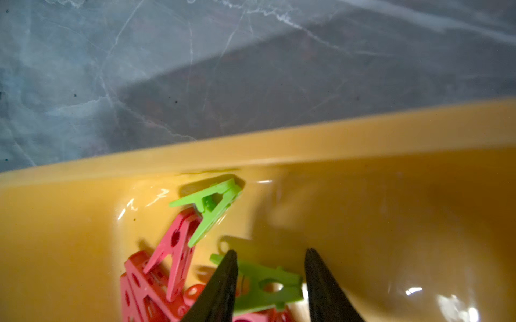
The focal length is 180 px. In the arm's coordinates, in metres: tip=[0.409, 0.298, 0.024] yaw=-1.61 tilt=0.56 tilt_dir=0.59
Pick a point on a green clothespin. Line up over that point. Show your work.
Green clothespin: at (268, 287)
Where the gripper would land: (270, 252)
Error right in the image ~ 0.000 m
Error up in the image ~ -0.018 m
Image right, in the arm's axes = (cos(yaw), sin(yaw)) = (cos(-1.61), sin(-1.61)) = (-0.039, -0.999)
Image up, in the arm's axes = (-sin(yaw), cos(yaw)) = (0.999, -0.039)
Move = error right * image right + error up * image up = 0.000 * (-0.039, -0.999) + (-0.018) * (0.999, -0.039) = (-0.018, 0.001) m
Goal = tip + move = (0.409, 0.298) + (-0.018, 0.001) = (0.391, 0.299) m
Distance to move = sqrt((-0.018)**2 + 0.001**2) = 0.018 m
Already lined up (within 0.02 m)? 0.018 < 0.02, so yes
